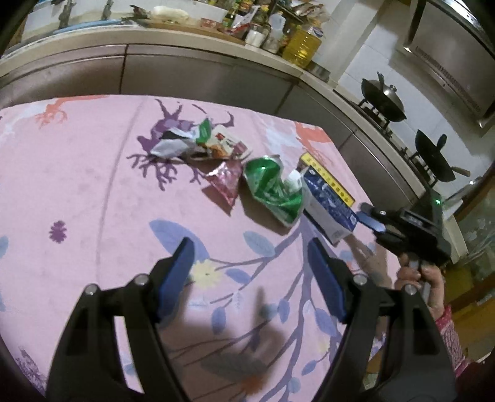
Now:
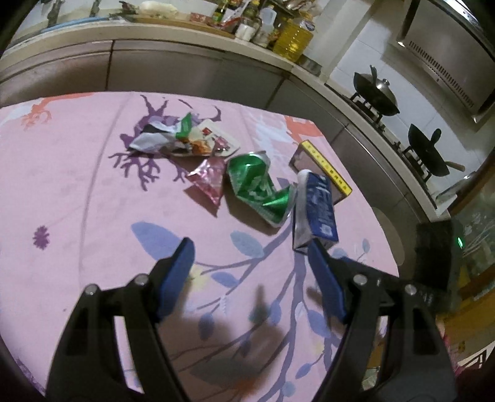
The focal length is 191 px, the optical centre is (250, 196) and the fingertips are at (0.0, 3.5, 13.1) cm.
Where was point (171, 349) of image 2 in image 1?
[183, 342]
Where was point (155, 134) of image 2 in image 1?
[175, 140]
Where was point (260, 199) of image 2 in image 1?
[274, 200]
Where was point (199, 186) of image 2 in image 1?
[216, 186]
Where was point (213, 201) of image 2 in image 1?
[228, 202]
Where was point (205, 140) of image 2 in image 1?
[221, 145]
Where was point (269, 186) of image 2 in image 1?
[280, 188]
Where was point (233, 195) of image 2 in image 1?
[249, 196]
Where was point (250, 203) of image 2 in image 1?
[266, 203]
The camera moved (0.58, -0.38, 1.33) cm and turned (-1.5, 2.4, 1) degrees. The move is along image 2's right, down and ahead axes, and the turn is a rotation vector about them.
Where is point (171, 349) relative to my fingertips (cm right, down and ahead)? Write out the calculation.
Same point in image 1: (183, 342)
Lens distortion: too large to triangulate
Depth by eye: about 11.7 cm
Right of the camera: about -7.1 cm
Down from the camera: about 13.7 cm
From the fingertips = (right, down, depth) - fingertips = (-7.1, 13.7, 11.7) - (0.0, 3.5, 13.1) = (-7.1, 10.2, -1.4) cm
Between the fingers? no
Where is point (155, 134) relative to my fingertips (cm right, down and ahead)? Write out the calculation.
Same point in image 1: (175, 140)
Lens distortion: too large to triangulate
Depth by eye: about 20.5 cm
Right of the camera: about -11.7 cm
Down from the camera: about -7.6 cm
From the fingertips = (right, down, depth) - fingertips = (-11.7, -7.6, 20.5) - (0.0, 3.5, 13.1) = (-11.7, -11.1, 7.4) cm
Between the fingers? no
